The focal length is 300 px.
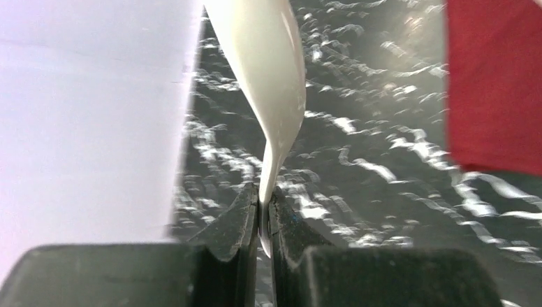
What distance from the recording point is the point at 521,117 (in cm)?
23.5

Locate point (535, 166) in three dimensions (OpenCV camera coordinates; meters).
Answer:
(0.205, 0.010, 0.233)

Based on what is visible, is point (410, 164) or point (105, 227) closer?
point (410, 164)

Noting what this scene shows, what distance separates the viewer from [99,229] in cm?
60.7

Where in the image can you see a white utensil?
(271,66)

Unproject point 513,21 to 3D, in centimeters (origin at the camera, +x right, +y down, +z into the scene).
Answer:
(18.9, -10.3, 23.5)

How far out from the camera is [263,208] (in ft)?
0.41

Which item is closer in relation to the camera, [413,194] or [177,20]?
[413,194]

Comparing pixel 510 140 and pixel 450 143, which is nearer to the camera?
pixel 510 140

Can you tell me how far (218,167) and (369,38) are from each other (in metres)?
0.34

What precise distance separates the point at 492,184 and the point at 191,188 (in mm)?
511

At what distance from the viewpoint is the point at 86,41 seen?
47.7 cm

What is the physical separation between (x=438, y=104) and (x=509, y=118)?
0.222 ft

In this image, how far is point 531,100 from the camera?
9.09 inches

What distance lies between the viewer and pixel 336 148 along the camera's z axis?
383 mm

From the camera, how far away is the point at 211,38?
0.56m

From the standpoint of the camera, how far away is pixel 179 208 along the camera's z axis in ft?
2.18
